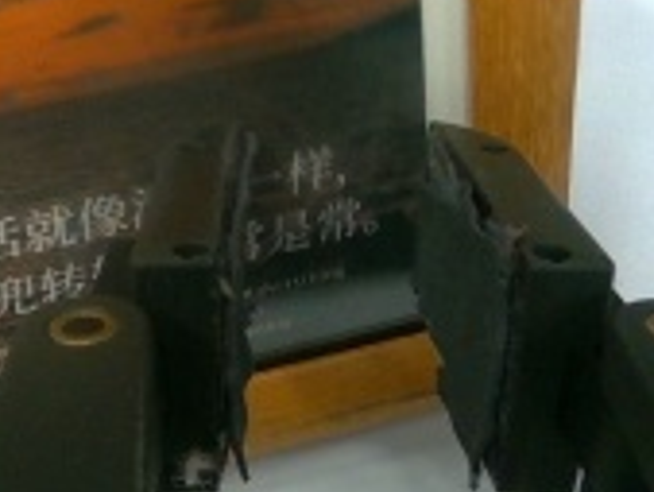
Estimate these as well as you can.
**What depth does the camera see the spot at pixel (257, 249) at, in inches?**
About 4.5 inches.

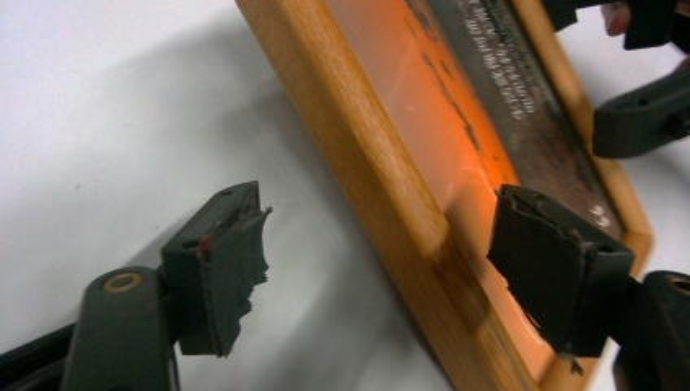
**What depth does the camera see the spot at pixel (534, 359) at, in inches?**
About 4.1 inches.

